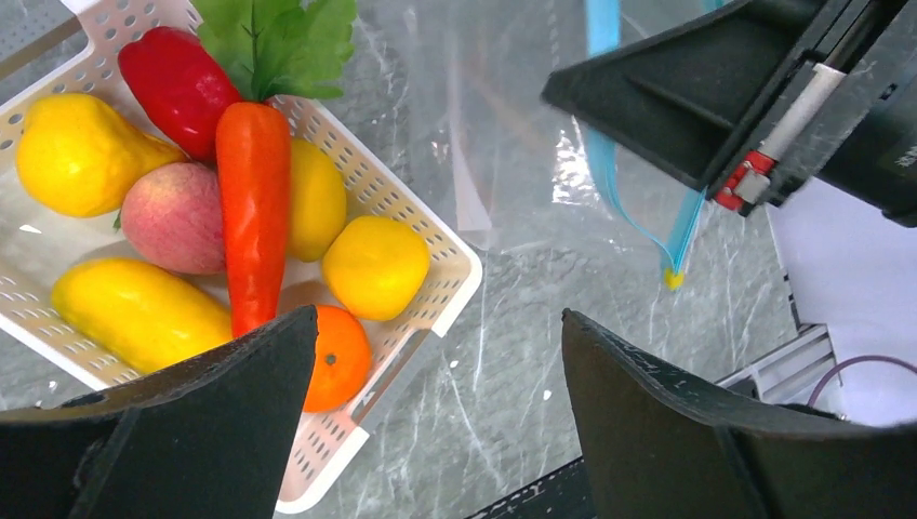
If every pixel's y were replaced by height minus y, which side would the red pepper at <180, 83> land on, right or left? left
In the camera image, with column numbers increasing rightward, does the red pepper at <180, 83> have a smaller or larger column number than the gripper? smaller
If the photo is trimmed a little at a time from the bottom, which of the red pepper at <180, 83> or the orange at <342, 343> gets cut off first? the orange
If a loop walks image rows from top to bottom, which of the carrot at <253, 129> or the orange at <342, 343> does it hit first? the carrot
